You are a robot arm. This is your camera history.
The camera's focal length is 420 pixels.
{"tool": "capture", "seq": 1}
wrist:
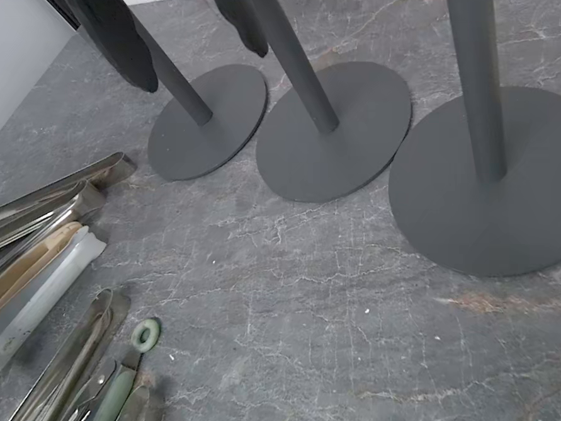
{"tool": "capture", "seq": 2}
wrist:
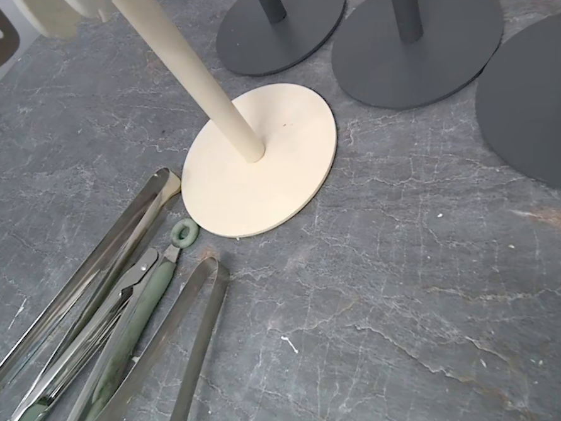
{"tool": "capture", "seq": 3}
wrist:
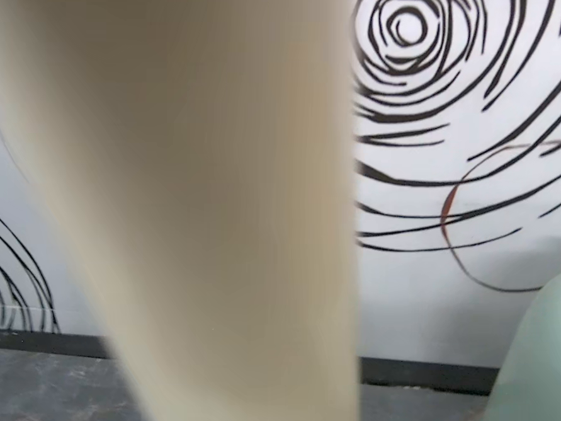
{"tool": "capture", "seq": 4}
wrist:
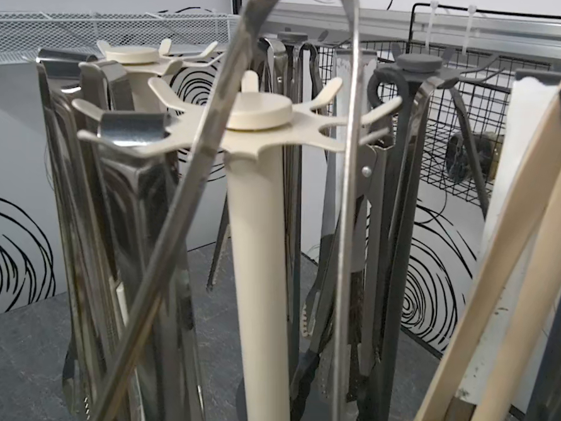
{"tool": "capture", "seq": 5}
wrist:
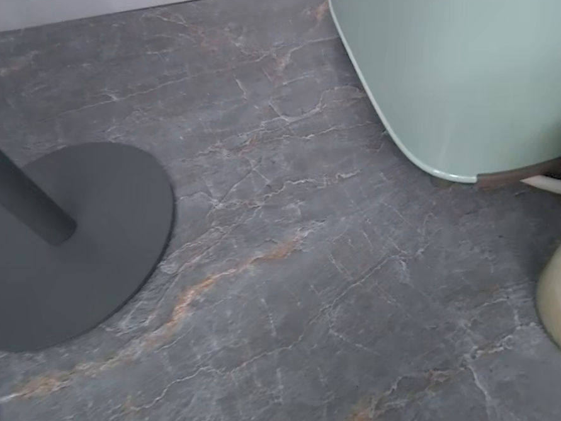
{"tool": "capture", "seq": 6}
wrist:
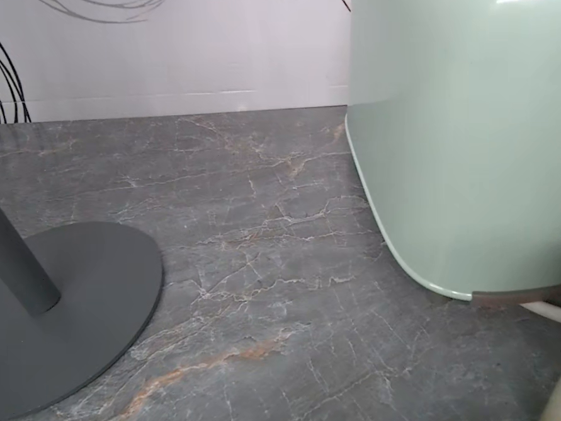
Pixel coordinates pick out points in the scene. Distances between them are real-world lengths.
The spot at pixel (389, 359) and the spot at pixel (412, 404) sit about 0.025 m from each other.
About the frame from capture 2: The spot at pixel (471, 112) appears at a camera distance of 0.286 m.
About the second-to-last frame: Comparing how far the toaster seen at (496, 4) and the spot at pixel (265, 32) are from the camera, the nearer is the toaster seen at (496, 4).
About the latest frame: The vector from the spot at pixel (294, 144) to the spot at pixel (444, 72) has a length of 0.230 m.
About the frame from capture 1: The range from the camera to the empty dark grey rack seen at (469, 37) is 0.185 m.
